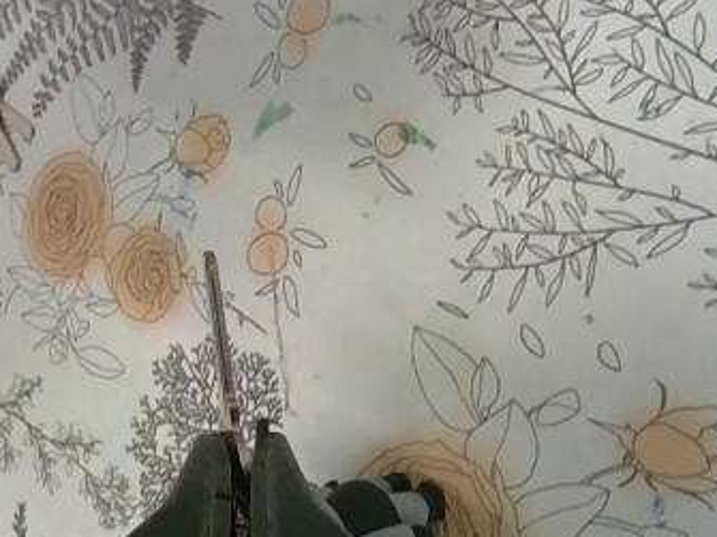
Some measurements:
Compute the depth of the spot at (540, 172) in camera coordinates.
About 18.2 cm.
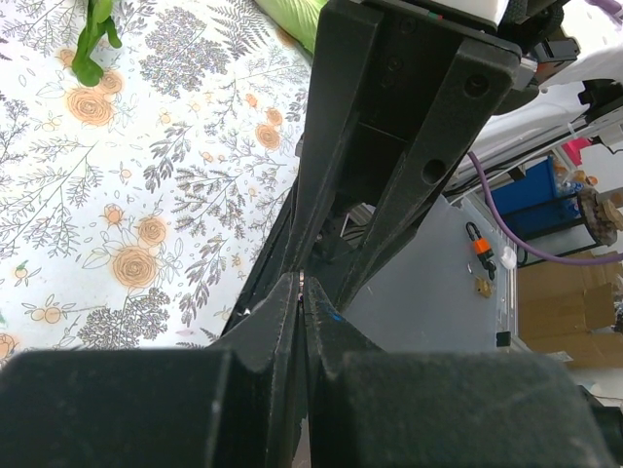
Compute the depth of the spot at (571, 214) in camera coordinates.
About 229.2 cm.
